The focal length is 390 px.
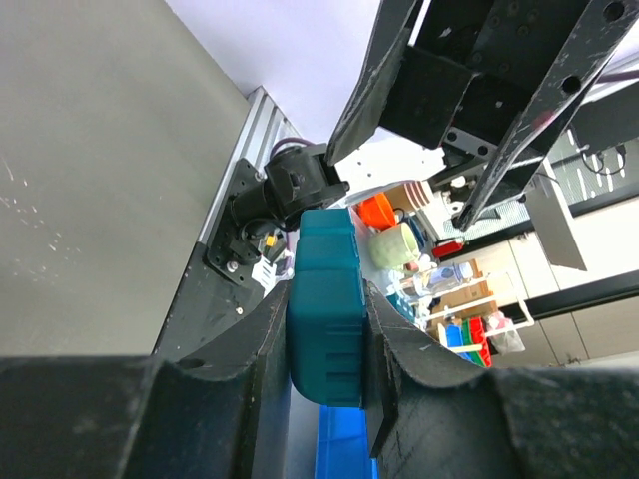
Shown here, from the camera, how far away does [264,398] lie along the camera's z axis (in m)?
0.076

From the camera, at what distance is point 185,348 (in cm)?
37.7

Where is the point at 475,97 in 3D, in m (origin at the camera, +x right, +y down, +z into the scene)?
(0.087, -0.082, 0.224)

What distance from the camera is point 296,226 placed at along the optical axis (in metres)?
0.458

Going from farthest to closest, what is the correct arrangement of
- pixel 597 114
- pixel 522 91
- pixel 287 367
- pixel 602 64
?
pixel 597 114 → pixel 522 91 → pixel 602 64 → pixel 287 367

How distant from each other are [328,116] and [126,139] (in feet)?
1.483

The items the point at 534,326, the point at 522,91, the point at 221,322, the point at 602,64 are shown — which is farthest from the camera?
the point at 534,326

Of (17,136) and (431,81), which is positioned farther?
(17,136)

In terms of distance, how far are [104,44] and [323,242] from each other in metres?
0.430

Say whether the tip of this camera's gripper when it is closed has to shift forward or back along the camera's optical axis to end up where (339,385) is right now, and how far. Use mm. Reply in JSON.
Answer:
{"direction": "back", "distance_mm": 34}

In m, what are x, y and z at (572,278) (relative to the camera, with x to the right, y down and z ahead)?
(2.567, 0.401, 4.000)

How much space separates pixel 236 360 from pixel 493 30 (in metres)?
0.205

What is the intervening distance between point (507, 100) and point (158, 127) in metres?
0.387

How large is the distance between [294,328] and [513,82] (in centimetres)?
18.1

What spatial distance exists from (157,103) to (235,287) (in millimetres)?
243

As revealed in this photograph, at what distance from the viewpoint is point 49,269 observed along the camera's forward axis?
298 millimetres

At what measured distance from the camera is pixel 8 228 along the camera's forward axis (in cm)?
28.4

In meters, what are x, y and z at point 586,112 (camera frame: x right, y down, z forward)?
(0.548, -0.268, 0.806)

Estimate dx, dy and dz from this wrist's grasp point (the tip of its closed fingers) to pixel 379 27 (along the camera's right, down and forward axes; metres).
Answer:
(0.026, -0.124, 0.042)

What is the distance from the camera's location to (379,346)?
91 mm

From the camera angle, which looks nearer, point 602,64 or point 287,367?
point 287,367

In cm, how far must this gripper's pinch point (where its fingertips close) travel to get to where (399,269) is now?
80.1

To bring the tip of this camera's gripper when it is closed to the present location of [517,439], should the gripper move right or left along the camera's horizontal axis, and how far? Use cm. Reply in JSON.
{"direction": "right", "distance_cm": 1.7}

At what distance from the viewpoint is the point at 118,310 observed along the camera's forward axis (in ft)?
1.099

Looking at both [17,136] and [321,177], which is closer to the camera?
[17,136]

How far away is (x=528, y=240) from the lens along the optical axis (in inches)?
168.12

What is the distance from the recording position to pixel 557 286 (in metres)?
4.057
